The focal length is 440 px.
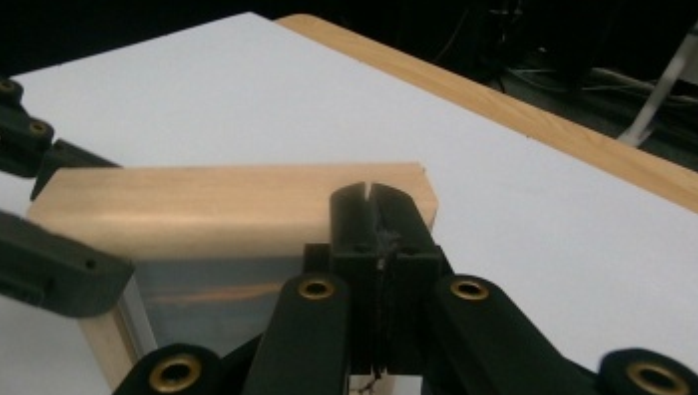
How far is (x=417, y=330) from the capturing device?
78mm

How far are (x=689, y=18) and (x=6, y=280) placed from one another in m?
2.123

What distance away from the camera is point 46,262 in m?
0.107

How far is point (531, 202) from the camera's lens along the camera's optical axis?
328 millimetres

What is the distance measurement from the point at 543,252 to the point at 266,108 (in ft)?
0.850

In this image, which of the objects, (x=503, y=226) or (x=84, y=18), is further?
(x=84, y=18)

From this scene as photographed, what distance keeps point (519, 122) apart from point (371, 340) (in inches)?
16.55

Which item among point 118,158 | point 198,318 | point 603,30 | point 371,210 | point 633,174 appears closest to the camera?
point 371,210

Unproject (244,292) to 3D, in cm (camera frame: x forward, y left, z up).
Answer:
(13.8, 3.4, -3.1)

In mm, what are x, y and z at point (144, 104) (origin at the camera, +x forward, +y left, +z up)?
(389, 189, 86)

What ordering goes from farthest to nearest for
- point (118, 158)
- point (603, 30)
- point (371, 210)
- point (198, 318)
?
point (603, 30) → point (118, 158) → point (198, 318) → point (371, 210)

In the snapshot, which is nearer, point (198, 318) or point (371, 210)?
point (371, 210)

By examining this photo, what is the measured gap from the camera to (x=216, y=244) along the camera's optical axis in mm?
123

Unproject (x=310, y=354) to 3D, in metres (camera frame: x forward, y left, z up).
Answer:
(0.056, 0.005, -0.020)

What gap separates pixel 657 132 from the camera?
1.659 metres

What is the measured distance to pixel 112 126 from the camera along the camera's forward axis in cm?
36.0

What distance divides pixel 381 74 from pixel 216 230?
1.243ft

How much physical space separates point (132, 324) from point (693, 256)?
340 mm

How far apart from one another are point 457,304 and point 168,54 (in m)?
0.488

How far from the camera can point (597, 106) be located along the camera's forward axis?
5.601ft

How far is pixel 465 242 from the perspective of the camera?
0.291 metres

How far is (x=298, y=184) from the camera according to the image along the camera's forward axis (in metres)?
0.134
